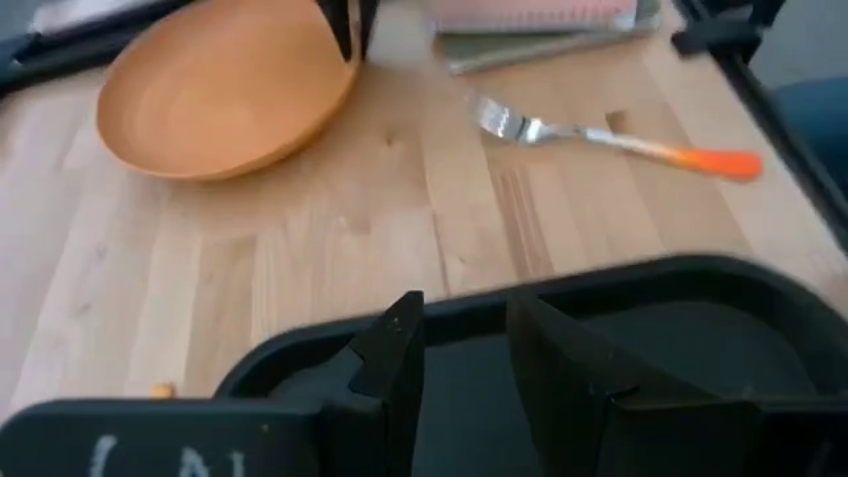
distance from fingertips to the fork seen at (737, 164):
27 cm
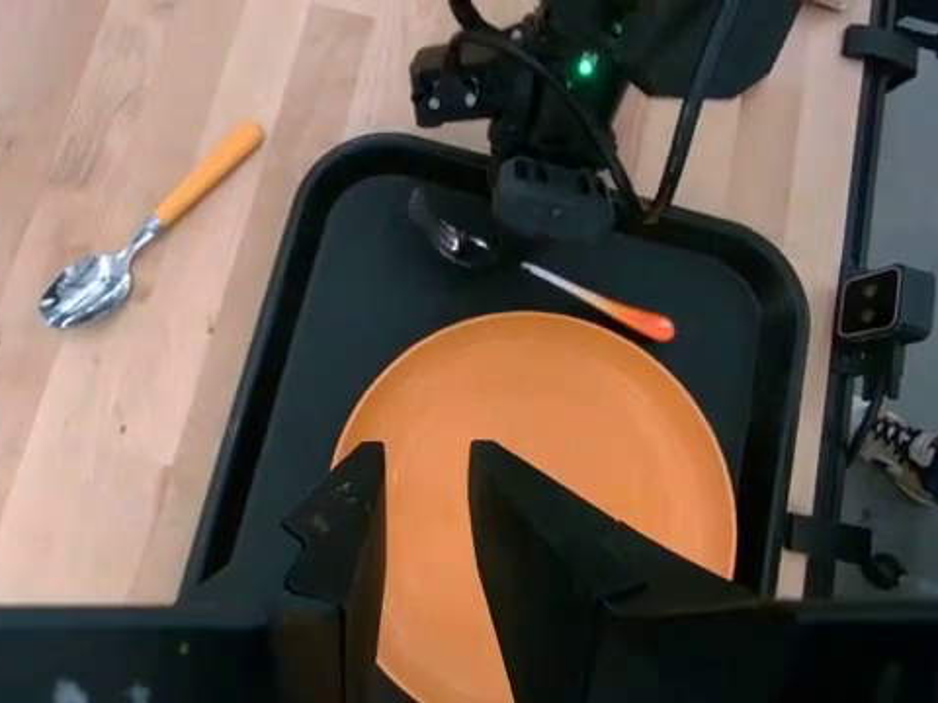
distance from fingertips to the plate seen at (536, 381):
32 cm
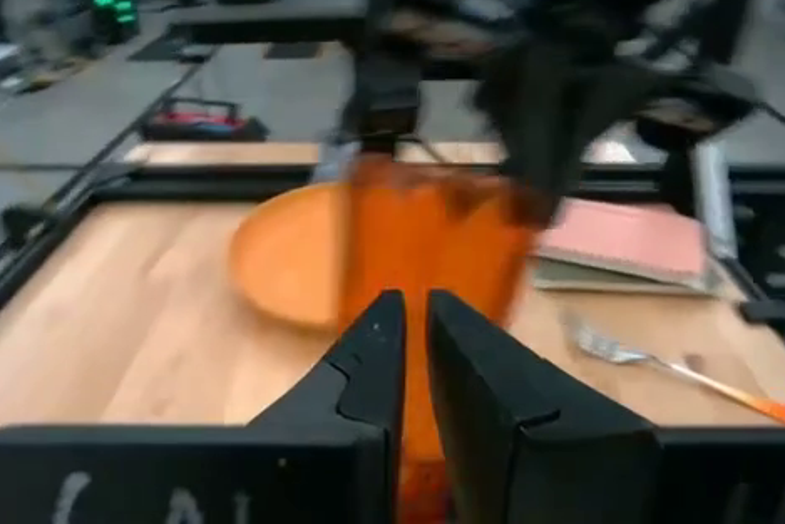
distance from fingertips to the fork seen at (593, 342):
41 cm
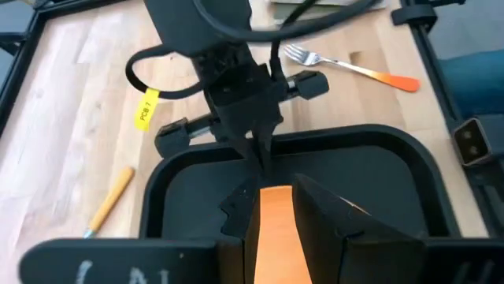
distance from fingertips to the tray seen at (365, 160):
24 cm
